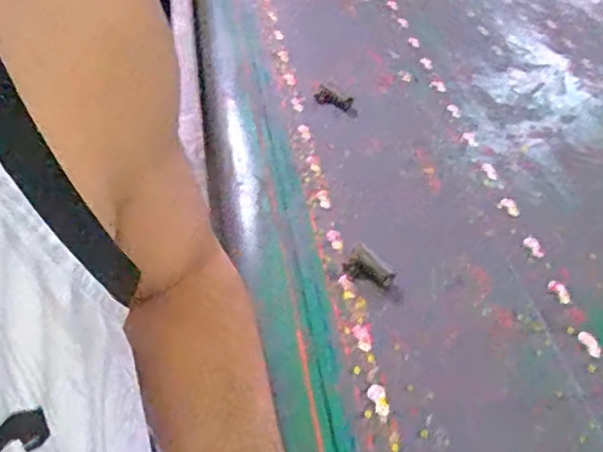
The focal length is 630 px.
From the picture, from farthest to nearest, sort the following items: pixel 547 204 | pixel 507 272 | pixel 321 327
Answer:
pixel 547 204, pixel 507 272, pixel 321 327

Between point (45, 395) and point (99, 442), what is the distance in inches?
1.80

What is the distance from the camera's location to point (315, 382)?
636 millimetres

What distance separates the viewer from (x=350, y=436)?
1.958 ft

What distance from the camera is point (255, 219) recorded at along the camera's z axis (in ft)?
2.573

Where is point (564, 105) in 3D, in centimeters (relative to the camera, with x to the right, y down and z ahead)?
(44.3, -20.4, 106.0)

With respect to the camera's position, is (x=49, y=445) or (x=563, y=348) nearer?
(x=49, y=445)

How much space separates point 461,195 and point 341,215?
0.173 metres

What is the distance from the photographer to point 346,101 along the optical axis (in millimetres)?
979

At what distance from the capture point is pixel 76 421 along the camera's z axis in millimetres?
239

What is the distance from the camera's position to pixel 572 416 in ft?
2.079

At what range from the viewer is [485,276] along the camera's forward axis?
754 millimetres

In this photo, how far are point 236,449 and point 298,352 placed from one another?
0.277 m

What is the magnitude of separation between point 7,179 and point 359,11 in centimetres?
121.5

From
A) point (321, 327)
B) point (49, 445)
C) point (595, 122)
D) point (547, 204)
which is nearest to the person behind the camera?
point (49, 445)

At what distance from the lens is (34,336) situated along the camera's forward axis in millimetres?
212

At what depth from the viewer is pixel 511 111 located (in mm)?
1026

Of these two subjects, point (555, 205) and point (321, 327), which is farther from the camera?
point (555, 205)

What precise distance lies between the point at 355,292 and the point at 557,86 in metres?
0.623

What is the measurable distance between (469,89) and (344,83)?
22.5 centimetres

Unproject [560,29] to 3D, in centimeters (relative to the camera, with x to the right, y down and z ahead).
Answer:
(53.4, -40.7, 129.8)

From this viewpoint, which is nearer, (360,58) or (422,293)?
(422,293)

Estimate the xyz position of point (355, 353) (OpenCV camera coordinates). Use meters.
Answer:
(0.057, 0.135, 0.663)
